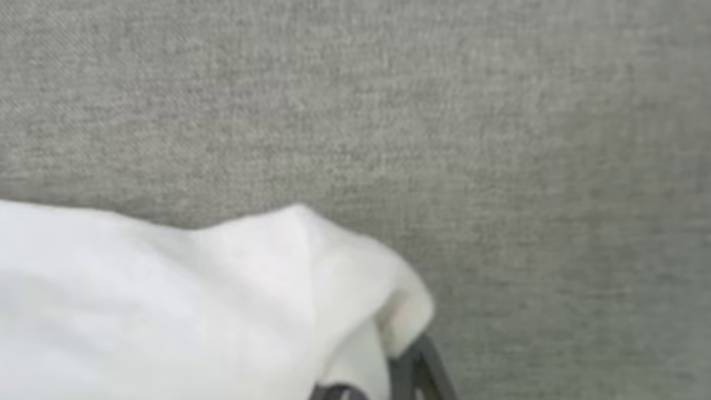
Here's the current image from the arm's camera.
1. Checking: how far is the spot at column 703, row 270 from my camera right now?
That's 11.4 centimeters.
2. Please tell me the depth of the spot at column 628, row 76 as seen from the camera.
Close to 12.3 centimeters.
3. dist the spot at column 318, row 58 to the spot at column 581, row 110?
About 5.0 centimeters, straight-line.
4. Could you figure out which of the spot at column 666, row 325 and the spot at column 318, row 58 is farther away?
Farther: the spot at column 318, row 58
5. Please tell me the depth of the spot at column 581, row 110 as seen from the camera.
Somewhere near 12.3 centimeters.
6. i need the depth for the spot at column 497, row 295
Somewhere near 11.9 centimeters.
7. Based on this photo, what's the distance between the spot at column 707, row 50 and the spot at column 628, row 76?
About 1.4 centimeters apart.
